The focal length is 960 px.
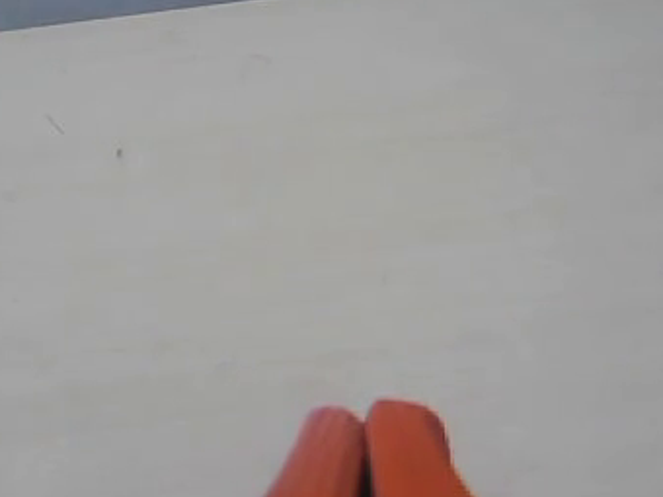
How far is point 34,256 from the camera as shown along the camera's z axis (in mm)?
456

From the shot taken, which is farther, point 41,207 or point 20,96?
point 20,96

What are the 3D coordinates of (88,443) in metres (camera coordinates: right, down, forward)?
(-0.089, 0.072, 0.362)

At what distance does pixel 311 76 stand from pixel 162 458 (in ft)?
0.936

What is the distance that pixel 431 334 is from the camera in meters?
0.386

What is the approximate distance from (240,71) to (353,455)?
0.501 m

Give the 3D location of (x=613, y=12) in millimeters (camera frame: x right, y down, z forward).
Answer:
(179, -150, 601)

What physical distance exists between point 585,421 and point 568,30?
319 millimetres

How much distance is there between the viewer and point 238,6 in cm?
65.9

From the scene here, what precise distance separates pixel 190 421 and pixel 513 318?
13.4 cm

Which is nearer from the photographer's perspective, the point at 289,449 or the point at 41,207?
the point at 289,449

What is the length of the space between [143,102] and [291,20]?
12.7 centimetres

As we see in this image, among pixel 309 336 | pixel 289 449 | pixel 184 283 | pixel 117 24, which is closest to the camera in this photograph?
pixel 289 449

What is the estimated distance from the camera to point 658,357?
14.32 inches

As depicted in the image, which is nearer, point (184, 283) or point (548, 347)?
point (548, 347)

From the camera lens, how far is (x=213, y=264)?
437mm

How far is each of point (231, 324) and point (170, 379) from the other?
0.036m

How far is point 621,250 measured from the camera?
16.35 inches

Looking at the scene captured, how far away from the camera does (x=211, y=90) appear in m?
0.569

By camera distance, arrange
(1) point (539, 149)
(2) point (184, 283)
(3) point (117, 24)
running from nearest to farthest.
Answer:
(2) point (184, 283) → (1) point (539, 149) → (3) point (117, 24)

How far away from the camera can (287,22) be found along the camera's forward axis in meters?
0.632

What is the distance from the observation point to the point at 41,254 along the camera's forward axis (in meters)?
0.457

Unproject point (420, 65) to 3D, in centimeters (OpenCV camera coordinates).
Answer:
(5.3, -10.9, 56.8)
